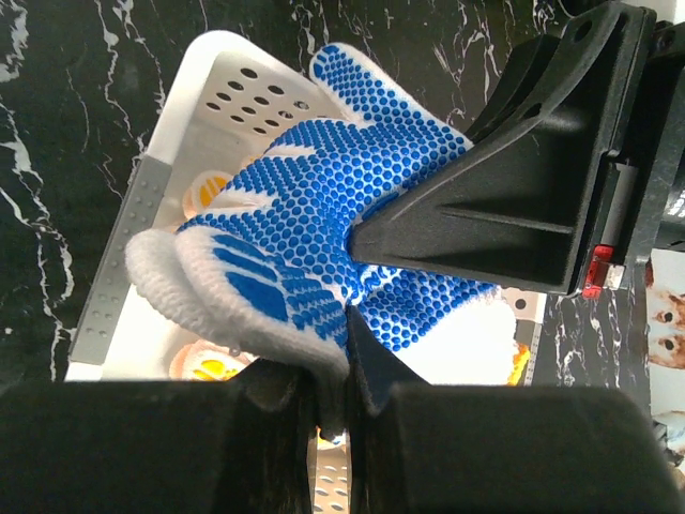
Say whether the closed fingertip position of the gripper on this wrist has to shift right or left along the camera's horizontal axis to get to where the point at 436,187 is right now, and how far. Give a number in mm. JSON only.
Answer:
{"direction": "right", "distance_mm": 38}

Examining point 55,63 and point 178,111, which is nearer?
point 178,111

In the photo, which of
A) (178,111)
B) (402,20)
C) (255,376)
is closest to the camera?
(255,376)

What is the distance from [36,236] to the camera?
207 millimetres

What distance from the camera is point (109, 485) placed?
0.096 ft

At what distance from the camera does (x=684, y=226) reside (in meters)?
0.166

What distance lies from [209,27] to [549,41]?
0.194 meters

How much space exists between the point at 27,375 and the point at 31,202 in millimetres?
86

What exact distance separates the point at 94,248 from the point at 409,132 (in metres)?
0.174

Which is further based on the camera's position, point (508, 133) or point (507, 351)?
point (507, 351)

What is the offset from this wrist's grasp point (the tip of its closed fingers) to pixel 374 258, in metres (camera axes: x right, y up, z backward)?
(0.015, 0.019, -0.005)

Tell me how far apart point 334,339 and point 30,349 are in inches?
7.29

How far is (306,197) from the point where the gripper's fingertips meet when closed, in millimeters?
42

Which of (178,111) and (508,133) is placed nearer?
(508,133)

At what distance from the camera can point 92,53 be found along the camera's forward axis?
8.65 inches

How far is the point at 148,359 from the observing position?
0.771 feet

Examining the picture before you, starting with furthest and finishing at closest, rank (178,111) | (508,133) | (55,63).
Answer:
(55,63)
(178,111)
(508,133)

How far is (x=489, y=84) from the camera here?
0.417m

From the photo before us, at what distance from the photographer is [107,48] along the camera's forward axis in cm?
22.4

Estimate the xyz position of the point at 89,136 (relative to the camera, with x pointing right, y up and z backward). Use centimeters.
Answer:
(-12.9, 6.6, -22.0)

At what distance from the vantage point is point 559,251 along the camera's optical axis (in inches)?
6.00

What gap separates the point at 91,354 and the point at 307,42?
24.7 cm

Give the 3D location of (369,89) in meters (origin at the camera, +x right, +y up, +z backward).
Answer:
(0.014, 0.068, -0.166)

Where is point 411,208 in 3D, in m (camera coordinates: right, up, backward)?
(0.028, 0.019, -0.153)

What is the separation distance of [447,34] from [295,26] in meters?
0.164

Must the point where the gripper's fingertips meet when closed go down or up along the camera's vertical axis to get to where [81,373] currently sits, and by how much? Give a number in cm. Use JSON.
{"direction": "down", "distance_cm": 2.2}

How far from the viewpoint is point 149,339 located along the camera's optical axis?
235 millimetres
